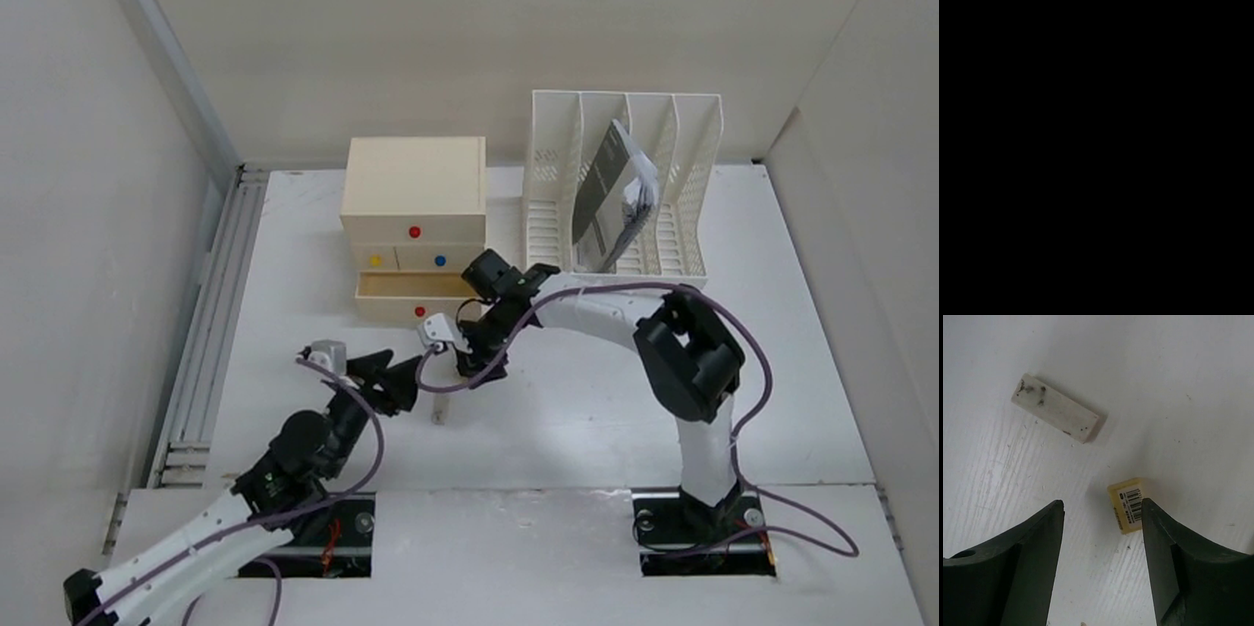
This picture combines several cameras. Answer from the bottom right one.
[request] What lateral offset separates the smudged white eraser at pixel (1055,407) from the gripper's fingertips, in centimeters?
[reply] left: 2.9
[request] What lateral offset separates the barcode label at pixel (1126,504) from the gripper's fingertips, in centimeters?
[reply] right: 1.5
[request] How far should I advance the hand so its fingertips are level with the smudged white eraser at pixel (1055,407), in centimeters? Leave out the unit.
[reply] 5.2
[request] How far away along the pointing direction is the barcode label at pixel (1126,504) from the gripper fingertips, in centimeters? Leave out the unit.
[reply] 0.9
